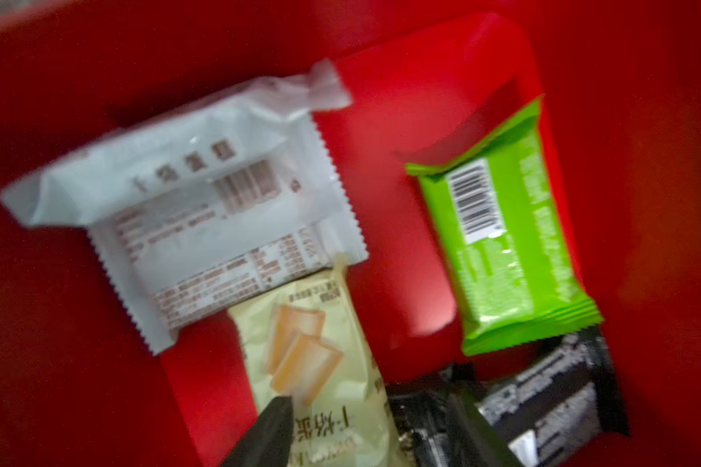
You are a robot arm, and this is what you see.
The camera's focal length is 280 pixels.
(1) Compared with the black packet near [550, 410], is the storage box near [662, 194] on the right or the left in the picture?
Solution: right
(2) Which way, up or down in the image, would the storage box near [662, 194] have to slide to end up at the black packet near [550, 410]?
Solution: down
